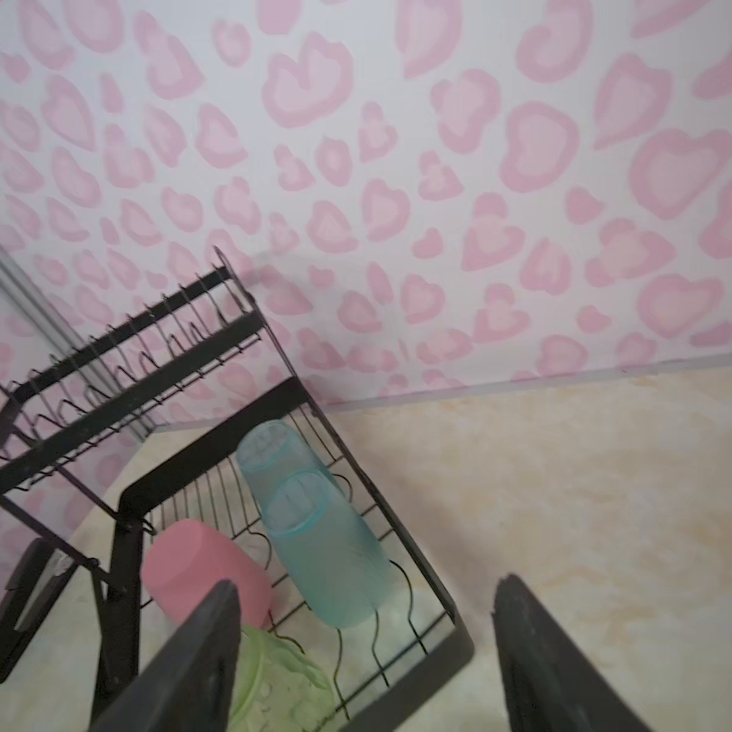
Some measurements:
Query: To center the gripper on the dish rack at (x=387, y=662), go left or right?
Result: right
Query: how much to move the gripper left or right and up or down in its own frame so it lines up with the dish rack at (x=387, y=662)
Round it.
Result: 2 centimeters to the right, 25 centimeters down
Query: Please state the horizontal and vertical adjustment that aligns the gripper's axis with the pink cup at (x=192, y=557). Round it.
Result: 14 centimeters to the left, 19 centimeters down
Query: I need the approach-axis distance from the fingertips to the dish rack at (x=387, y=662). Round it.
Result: 13 centimeters
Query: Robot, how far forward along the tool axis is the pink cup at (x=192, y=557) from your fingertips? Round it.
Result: 17 centimeters
